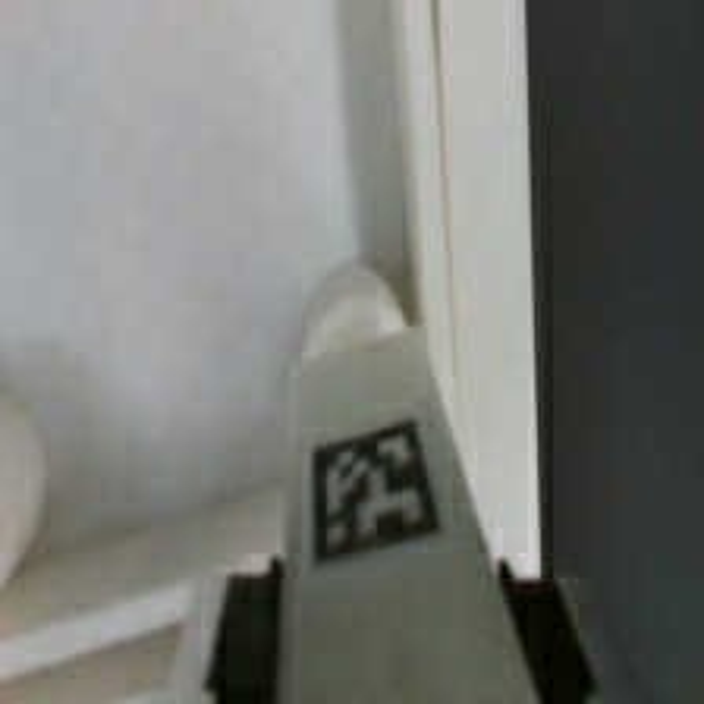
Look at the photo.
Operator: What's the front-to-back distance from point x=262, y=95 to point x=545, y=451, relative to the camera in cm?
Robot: 2.3
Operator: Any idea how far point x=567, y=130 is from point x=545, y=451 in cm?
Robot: 5.9
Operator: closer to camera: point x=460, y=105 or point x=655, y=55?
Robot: point x=460, y=105
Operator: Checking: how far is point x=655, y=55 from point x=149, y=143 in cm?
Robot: 15.3
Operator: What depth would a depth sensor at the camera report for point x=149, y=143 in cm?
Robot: 14.5
